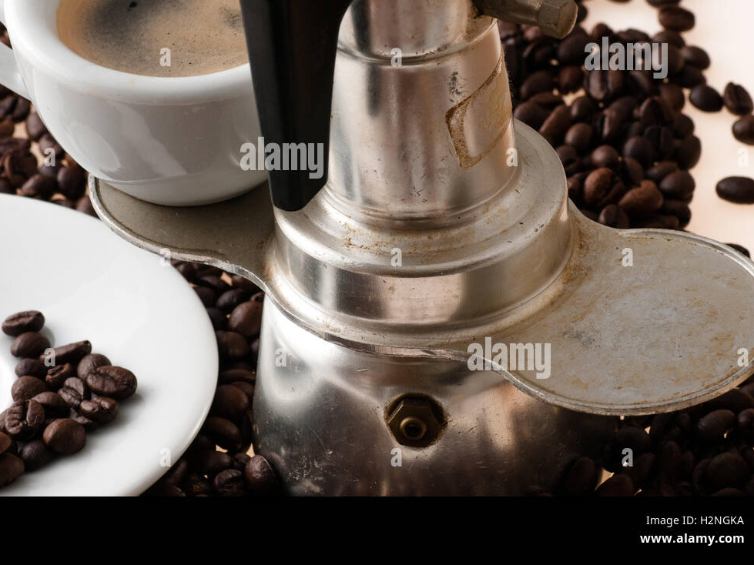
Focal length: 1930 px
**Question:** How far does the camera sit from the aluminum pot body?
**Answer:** 44.3 cm

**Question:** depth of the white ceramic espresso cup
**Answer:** 41.2 cm

